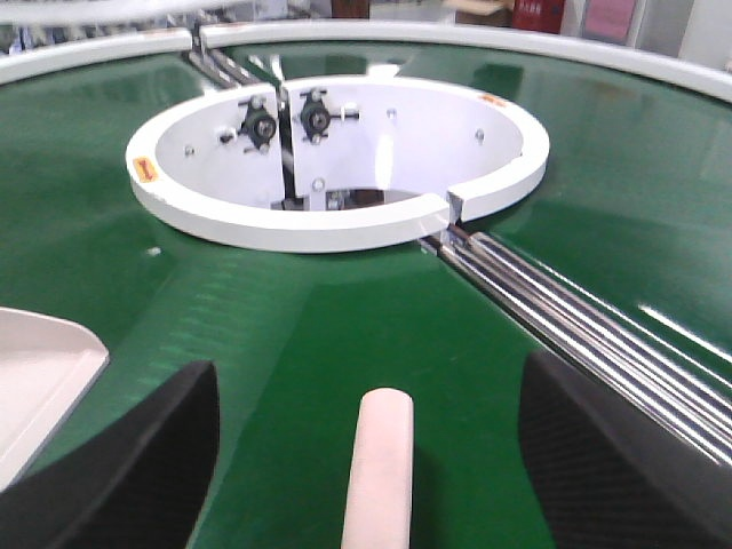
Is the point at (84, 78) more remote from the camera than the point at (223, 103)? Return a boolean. True
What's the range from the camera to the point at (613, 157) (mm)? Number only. 920
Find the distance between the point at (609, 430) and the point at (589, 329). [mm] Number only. 507
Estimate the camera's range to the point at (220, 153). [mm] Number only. 1026
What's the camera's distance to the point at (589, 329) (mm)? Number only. 558
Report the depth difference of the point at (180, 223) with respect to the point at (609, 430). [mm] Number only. 606
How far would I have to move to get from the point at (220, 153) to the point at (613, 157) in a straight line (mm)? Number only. 669
